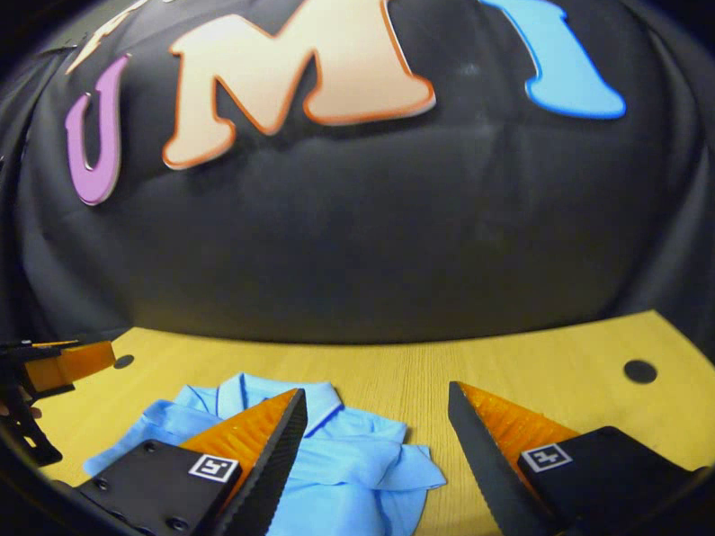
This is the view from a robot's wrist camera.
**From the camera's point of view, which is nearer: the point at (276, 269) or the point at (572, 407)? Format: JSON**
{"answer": "point at (572, 407)"}

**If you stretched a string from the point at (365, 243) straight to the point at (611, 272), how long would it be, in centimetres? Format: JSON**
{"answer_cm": 36.2}

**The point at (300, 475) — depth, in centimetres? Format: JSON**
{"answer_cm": 19.1}

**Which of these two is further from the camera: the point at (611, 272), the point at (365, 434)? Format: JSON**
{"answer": "point at (611, 272)"}

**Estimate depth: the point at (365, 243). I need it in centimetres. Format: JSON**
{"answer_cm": 33.3}

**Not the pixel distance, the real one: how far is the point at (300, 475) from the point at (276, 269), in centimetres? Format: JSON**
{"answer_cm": 27.9}

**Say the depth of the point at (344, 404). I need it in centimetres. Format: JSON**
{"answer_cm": 29.5}

